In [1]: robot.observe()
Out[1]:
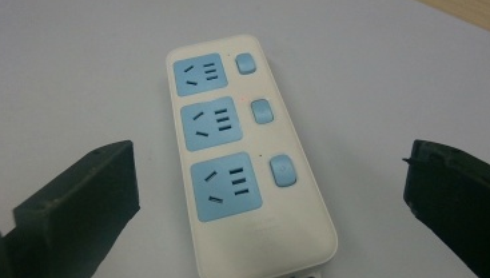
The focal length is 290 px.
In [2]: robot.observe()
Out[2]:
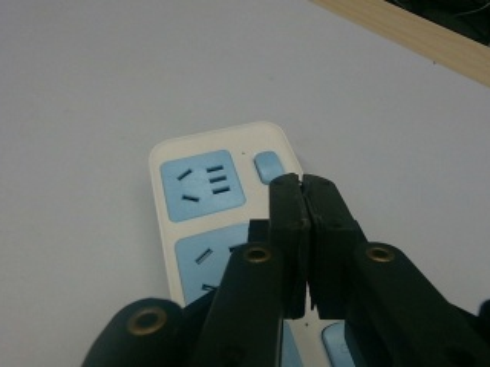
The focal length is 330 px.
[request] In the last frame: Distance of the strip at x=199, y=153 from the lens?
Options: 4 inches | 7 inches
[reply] 7 inches
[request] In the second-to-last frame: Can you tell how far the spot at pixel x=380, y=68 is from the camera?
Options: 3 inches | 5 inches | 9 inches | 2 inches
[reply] 9 inches
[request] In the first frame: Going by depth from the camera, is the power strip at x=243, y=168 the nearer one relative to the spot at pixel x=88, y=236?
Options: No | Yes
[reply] No
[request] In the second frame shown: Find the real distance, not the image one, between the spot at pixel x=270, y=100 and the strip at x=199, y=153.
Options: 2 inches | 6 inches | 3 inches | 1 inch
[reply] 3 inches
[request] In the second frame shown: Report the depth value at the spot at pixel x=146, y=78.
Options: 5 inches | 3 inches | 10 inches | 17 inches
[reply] 10 inches
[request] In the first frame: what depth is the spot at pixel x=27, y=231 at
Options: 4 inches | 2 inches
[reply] 2 inches
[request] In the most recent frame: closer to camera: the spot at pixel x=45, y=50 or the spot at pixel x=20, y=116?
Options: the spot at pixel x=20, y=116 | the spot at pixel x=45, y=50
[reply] the spot at pixel x=20, y=116
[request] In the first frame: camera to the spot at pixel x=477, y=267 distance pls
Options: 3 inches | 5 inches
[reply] 3 inches
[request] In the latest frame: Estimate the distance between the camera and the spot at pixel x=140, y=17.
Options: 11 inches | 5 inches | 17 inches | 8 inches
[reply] 11 inches
